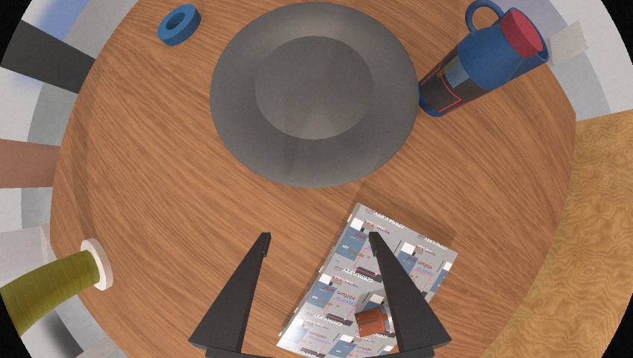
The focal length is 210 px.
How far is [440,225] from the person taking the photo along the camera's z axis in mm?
193

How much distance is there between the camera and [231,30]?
0.639 ft

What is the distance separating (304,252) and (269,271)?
0.141 ft

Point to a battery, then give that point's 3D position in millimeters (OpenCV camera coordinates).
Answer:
(374, 321), at (51, 126, 151)

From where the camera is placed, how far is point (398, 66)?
0.588 ft

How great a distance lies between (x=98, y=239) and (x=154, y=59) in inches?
11.64

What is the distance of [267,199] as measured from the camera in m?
0.194

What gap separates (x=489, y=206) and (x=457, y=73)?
0.560 ft

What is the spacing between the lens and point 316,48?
190mm

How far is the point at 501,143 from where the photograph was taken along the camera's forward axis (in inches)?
7.56

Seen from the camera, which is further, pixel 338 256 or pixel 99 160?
pixel 99 160

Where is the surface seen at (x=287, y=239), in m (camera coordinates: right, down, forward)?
(-0.028, 0.058, 0.194)

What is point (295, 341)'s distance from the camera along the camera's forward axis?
175 millimetres

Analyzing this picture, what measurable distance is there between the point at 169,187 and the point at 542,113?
1.836 feet

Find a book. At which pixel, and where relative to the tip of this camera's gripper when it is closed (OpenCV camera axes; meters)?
(360, 288), offset (0.039, 0.064, 0.036)

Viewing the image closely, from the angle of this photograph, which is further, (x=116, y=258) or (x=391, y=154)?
(x=116, y=258)

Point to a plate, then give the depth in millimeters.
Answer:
[314, 95], 190 millimeters

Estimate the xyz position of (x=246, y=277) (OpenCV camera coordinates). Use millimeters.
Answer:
(-38, 54, 101)

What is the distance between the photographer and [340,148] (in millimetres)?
184

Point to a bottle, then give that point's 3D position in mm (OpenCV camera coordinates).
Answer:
[478,64], at (108, -76, 95)
